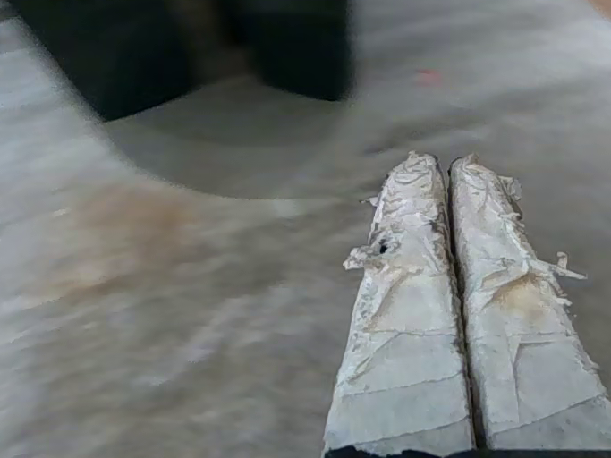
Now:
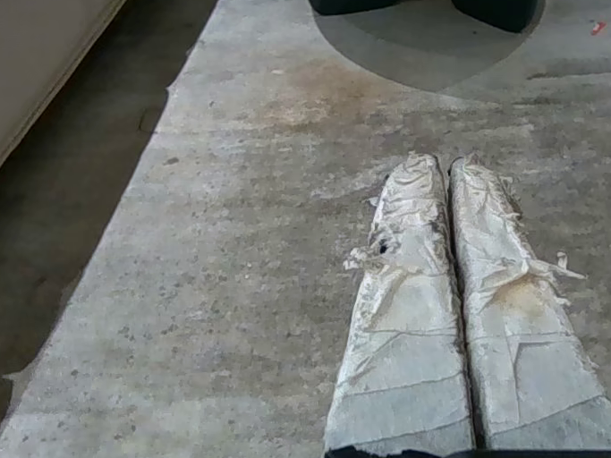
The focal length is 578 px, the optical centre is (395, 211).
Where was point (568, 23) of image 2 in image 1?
[391, 78]
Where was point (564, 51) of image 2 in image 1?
[395, 113]
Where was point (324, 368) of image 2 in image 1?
out of view
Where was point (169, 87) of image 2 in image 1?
out of view
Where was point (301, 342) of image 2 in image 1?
out of view
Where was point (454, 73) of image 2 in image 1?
[281, 167]
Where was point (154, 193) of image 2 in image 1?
out of view
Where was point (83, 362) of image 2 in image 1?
out of view
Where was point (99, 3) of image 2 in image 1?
out of view
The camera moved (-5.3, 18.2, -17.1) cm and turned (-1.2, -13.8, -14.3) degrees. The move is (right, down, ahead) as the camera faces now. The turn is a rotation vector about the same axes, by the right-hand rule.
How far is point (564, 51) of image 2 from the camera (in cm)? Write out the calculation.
In image 1: (395, 113)
Lens distortion: small
Corrected for the turn = (395, 113) rotated by (1.2, 13.8, 14.3) degrees = (563, 118)
Shift in y = 118 - 51 = 67 px
Pixels from centre = 118 - 211 = -93 px
Depth = (focal length * move down - pixels from centre * move ahead) / shift = (578 * 18.2 - (-93) * (-17.1)) / 67 = (10519.6 - 1590.3) / 67 = 8929.3 / 67 = 133.3 cm
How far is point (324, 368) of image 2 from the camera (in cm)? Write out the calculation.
In image 1: out of view, so can't triangulate
Depth: about 80.3 cm
